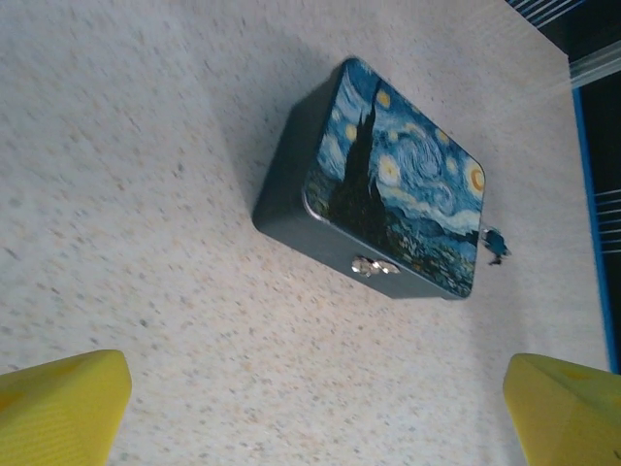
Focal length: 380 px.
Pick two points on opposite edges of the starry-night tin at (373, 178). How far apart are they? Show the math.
Actual size ≈ 18.2 cm
Endpoints: (283, 132), (477, 231)
Size in pixels = √((477 - 283)² + (231 - 132)²) = 218 px
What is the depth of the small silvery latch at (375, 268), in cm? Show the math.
Actual size ≈ 3.6 cm
Endpoints: (351, 265), (399, 272)
Size in pixels = √((399 - 351)² + (272 - 265)²) = 49 px
Depth = focal length × actual size / size in pixels = 380 × 3.6 / 49 = 27.9 cm
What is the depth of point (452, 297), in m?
0.30
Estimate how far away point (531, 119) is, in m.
0.59
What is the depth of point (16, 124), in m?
0.21
